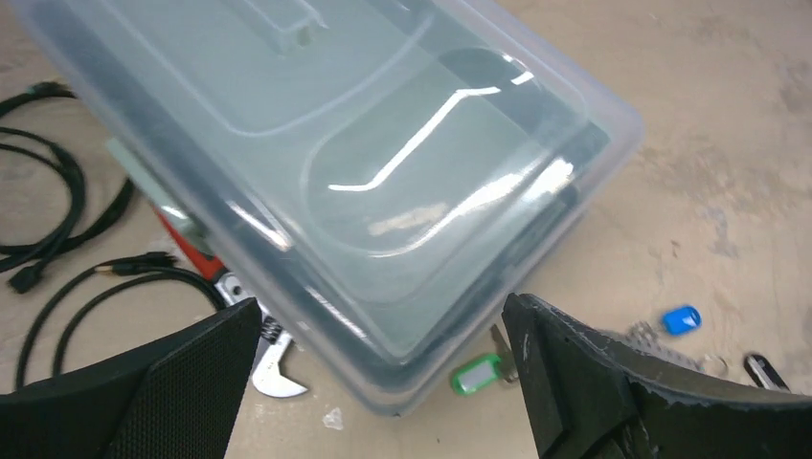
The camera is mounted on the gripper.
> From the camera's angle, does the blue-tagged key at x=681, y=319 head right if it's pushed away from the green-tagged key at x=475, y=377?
Yes
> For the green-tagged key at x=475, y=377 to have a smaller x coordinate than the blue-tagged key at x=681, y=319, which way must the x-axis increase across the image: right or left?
Right
